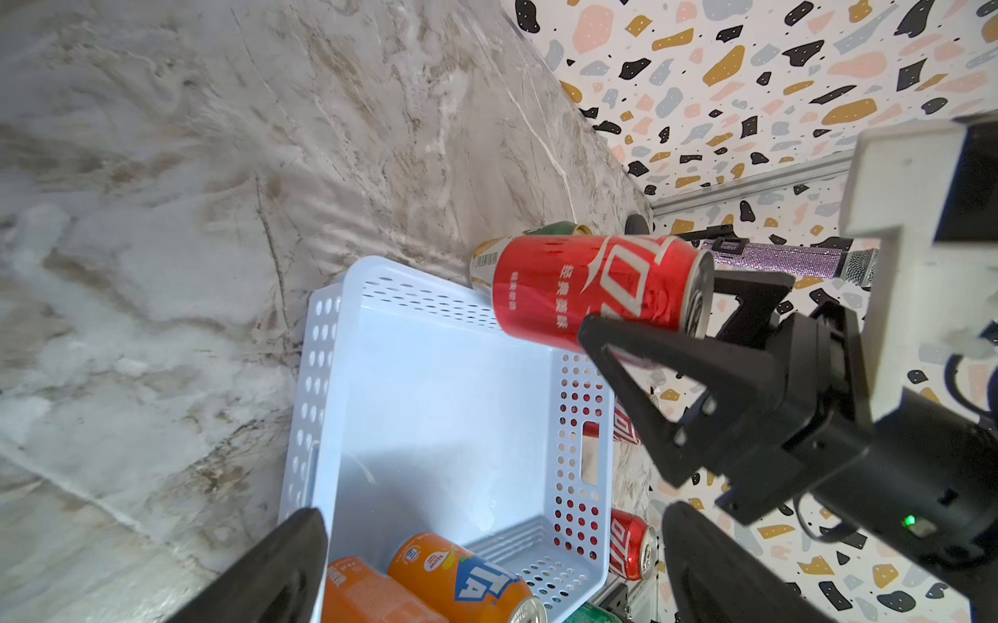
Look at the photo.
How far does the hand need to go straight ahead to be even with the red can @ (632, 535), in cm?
Around 18.7 centimetres forward.
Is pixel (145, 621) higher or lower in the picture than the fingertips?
In the picture, pixel (145, 621) appears lower than the fingertips.
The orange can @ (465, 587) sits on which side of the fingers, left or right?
That's left.
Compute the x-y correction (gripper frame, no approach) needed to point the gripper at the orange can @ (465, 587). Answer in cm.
Move the gripper 1.7 centimetres left and 15.5 centimetres down.
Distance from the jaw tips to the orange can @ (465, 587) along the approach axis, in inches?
2.7 inches more.
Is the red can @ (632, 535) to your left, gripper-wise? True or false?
false
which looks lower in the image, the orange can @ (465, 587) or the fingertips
The orange can @ (465, 587) is lower in the image.
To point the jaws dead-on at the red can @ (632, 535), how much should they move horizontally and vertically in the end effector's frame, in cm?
The alignment correction needed for the red can @ (632, 535) in the end effector's frame is 15.6 centimetres right and 28.5 centimetres down.
